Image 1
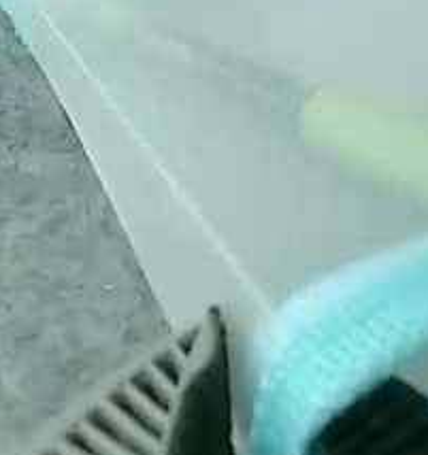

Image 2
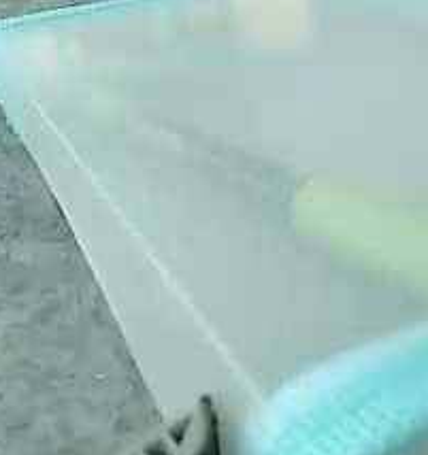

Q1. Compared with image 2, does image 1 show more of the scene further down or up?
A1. down

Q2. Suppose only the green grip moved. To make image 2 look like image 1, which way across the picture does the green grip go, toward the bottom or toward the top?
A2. toward the top

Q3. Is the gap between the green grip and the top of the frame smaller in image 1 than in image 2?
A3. yes

